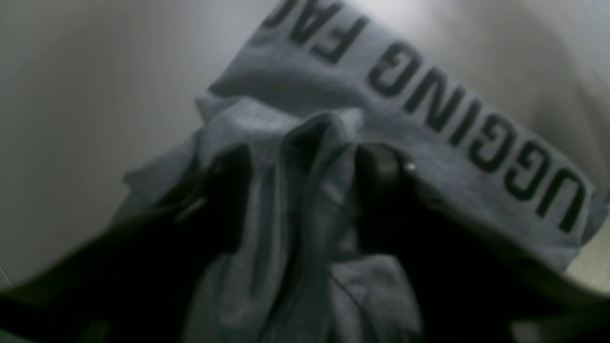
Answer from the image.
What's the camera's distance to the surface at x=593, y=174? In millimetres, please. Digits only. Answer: 206
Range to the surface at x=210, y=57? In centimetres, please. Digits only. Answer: 17.9
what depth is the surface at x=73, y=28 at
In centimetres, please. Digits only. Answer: 16.9
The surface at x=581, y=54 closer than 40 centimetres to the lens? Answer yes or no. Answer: yes
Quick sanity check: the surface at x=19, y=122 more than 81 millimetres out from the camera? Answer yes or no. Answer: yes
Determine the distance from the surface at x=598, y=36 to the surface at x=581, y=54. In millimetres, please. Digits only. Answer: 30
